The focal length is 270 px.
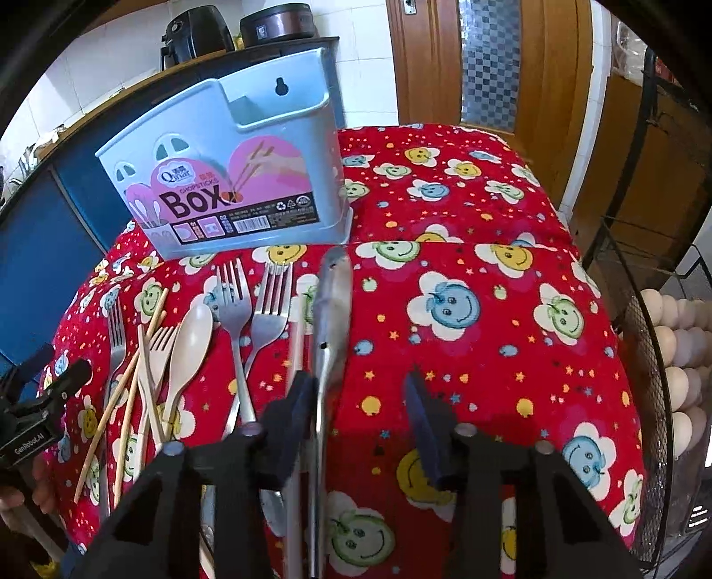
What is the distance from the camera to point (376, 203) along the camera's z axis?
22.5 centimetres

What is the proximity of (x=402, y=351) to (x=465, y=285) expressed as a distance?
0.169 feet

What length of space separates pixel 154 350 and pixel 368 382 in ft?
0.468

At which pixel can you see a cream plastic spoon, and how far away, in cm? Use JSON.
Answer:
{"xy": [189, 343], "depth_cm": 14.9}

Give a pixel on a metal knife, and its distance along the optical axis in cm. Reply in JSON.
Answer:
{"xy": [331, 303], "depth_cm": 14.0}

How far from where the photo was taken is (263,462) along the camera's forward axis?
64 millimetres

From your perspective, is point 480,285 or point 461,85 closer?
point 480,285

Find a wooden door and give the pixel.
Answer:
(489, 58)

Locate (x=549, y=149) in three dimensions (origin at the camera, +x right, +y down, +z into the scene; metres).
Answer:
(0.866, -0.720, 0.841)

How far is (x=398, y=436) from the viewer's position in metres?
0.109

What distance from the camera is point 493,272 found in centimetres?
14.6

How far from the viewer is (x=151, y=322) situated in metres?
0.157

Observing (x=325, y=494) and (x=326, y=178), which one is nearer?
(x=325, y=494)

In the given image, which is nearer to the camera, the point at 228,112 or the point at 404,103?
the point at 228,112

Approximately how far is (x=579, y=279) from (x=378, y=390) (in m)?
0.154

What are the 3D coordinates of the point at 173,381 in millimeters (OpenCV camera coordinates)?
(-112, 44, 134)

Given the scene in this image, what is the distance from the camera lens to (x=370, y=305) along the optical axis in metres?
0.148

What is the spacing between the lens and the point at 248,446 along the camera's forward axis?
6.7 cm

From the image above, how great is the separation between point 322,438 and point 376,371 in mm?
41

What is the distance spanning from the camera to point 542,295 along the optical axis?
135 millimetres
